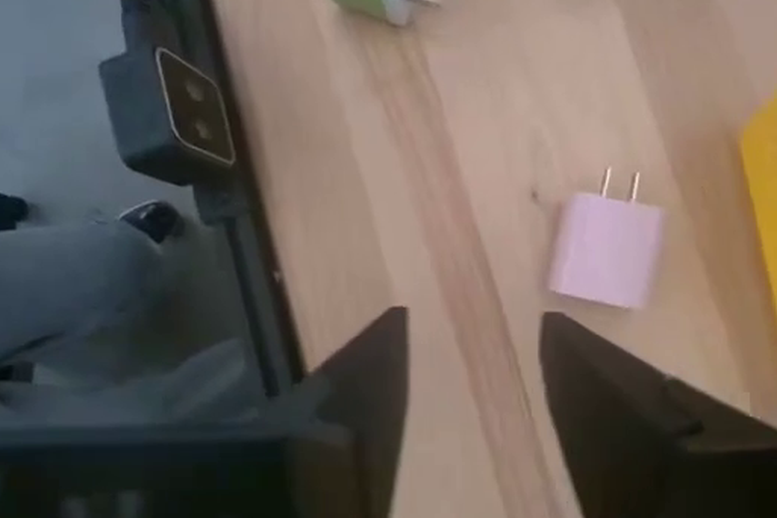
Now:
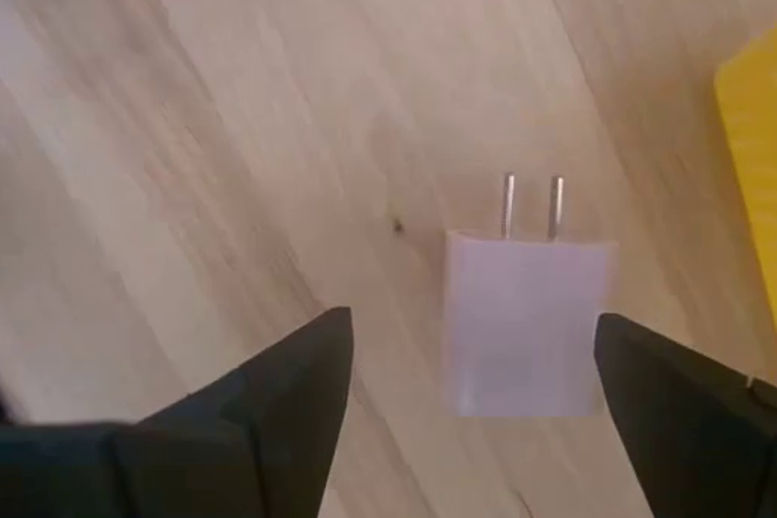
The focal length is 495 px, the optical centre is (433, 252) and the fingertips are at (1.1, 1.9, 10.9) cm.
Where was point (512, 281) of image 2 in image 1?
[603, 221]
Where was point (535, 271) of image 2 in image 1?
[617, 216]
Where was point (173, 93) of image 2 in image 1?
[422, 103]
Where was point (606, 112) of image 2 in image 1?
[670, 145]
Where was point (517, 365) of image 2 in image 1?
[599, 274]
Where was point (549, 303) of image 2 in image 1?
[623, 236]
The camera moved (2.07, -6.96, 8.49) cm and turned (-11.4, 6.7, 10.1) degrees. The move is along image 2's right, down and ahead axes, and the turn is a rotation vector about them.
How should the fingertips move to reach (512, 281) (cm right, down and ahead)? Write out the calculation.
In image 1: (603, 221)
Lens distortion: small
With the camera's turn undone = (603, 221) rotated by (11.4, -6.7, -10.1) degrees = (529, 98)
Parallax in y = 98 - 281 = -183 px
Pixels from centre = 98 - 252 = -154 px
Depth = (focal length × move down - pixels from centre × move ahead) / parallax = (495 × (-6.96) - (-154) × 8.49) / (-183) = (-3445.2 - (-1307.46)) / (-183) = -2137.74 / (-183) = 11.7 cm
Right of the camera = (x - centre x) × depth / focal length = (512 - 433) × 11.7 / 495 = 1.9 cm
Down from the camera = (y - centre y) × depth / focal length = (281 - 252) × 11.7 / 495 = 0.7 cm
From the fingertips = (right, down, depth) - fingertips = (1.9, 0.7, 11.7) - (1.1, 1.9, 10.9) = (0.8, -1.2, 0.8) cm
Would closing now pinch that exact spot? maybe
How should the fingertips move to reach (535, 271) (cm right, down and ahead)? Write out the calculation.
In image 1: (617, 216)
Lens distortion: small
With the camera's turn undone = (617, 216) rotated by (11.4, -6.7, -10.1) degrees = (542, 90)
Parallax in y = 90 - 271 = -181 px
Pixels from centre = 90 - 252 = -162 px
Depth = (focal length × move down - pixels from centre × move ahead) / parallax = (495 × (-6.96) - (-162) × 8.49) / (-181) = (-3445.2 - (-1375.38)) / (-181) = -2069.82 / (-181) = 11.4 cm
Right of the camera = (x - centre x) × depth / focal length = (535 - 433) × 11.4 / 495 = 2.3 cm
Down from the camera = (y - centre y) × depth / focal length = (271 - 252) × 11.4 / 495 = 0.4 cm
From the fingertips = (right, down, depth) - fingertips = (2.3, 0.4, 11.4) - (1.1, 1.9, 10.9) = (1.2, -1.5, 0.5) cm
Would closing now pinch that exact spot? maybe
